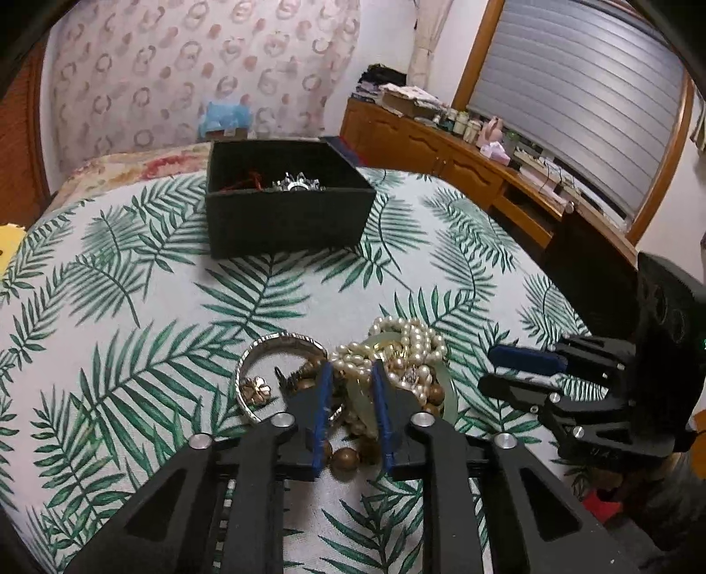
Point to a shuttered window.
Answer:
(586, 88)

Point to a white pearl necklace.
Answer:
(405,340)

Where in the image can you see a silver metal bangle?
(278, 342)

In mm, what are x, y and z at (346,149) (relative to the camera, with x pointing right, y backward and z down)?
(-30, -1252, -778)

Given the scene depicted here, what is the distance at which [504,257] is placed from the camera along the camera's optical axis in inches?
12.27

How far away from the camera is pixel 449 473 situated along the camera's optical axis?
54 mm

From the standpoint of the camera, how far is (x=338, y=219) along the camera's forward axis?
0.669 ft

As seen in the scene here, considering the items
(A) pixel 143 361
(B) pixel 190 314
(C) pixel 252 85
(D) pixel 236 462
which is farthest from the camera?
(C) pixel 252 85

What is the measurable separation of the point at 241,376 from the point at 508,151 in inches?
69.57

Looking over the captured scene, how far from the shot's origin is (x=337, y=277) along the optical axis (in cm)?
20.6

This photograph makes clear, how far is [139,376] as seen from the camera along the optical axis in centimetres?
11.5

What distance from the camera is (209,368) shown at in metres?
0.134

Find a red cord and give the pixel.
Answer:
(257, 183)

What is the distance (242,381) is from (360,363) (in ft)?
0.204

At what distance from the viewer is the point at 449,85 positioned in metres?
1.436

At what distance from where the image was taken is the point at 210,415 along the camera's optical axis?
117 millimetres

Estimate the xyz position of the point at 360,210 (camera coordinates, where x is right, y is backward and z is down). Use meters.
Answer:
(0.006, -0.206, -0.071)

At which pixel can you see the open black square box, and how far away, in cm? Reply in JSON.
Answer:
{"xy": [287, 221], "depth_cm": 18.7}

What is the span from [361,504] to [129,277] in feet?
0.702

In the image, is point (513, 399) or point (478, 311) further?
point (478, 311)

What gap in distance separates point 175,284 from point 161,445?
111 mm

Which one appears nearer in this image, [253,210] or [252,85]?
[253,210]

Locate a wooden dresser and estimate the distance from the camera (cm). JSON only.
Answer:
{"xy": [441, 150], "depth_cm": 129.9}
